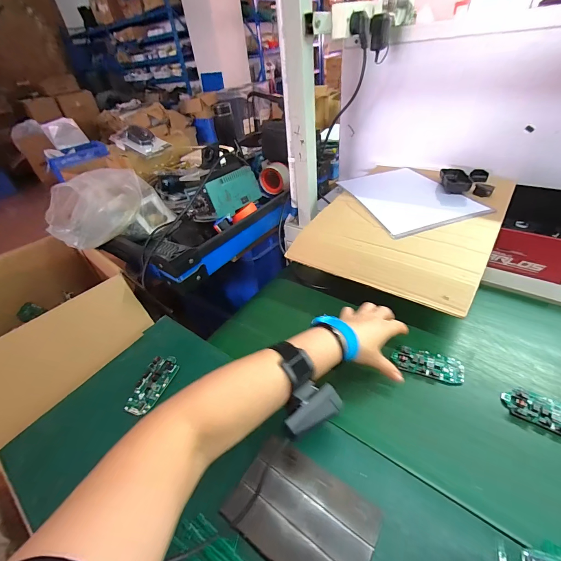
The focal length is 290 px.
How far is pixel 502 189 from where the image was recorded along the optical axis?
646 millimetres

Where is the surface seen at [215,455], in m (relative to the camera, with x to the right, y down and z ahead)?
(-0.062, 0.165, 0.273)

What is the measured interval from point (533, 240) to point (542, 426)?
345 millimetres

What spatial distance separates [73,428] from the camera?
0.412m

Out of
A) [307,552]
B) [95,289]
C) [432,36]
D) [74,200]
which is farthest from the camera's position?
[74,200]

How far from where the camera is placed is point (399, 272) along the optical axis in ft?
1.670

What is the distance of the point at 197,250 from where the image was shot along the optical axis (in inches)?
23.47

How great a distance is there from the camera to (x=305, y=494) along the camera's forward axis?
1.043ft

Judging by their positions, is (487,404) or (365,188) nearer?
(487,404)

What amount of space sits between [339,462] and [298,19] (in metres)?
0.715

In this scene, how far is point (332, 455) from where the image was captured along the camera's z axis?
1.186 ft

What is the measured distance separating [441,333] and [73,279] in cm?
99.5

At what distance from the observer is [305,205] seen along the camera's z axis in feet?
2.437

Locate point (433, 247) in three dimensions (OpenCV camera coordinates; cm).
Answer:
(27.9, -6.0, 52.7)

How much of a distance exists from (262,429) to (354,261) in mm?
326

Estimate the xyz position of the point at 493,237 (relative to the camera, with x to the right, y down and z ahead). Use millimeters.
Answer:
(377, -76, 514)

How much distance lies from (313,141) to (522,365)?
575 millimetres

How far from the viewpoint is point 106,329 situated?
61.1 centimetres

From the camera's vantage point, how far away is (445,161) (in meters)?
0.772

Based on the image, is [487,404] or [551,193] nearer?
[487,404]

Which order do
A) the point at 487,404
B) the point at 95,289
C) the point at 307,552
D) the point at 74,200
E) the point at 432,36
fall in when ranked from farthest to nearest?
the point at 74,200
the point at 432,36
the point at 95,289
the point at 487,404
the point at 307,552

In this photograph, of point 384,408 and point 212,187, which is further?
point 212,187

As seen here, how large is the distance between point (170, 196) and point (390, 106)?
66.3cm
